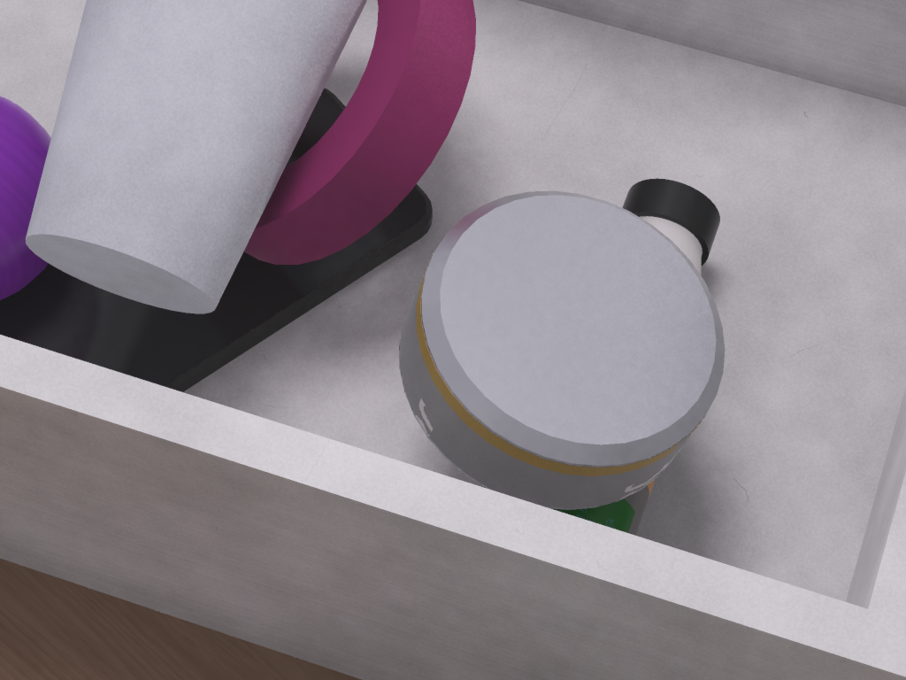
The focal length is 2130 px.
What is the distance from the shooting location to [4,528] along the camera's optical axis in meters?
0.604

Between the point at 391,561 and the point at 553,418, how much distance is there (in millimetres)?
58

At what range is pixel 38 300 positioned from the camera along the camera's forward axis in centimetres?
65.8

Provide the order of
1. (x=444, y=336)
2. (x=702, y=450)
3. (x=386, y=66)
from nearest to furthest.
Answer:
(x=444, y=336) → (x=386, y=66) → (x=702, y=450)

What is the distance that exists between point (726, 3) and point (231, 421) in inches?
10.31

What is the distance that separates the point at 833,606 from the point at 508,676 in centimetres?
11.0

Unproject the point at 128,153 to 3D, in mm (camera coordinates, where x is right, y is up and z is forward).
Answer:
(-87, 50, 568)

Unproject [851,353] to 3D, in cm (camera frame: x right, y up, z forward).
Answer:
(12.3, -0.4, 65.8)

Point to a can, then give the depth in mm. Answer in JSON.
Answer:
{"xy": [560, 350], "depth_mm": 561}

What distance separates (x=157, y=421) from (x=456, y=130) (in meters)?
0.219

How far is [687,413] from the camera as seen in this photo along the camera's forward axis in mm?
561

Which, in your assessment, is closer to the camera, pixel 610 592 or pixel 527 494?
pixel 610 592

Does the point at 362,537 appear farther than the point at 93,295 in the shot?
No

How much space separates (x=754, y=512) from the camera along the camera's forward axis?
631 mm

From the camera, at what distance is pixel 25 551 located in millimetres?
614

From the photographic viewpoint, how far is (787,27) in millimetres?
691

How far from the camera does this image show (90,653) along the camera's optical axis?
2.008 feet

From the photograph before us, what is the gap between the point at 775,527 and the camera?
0.628m
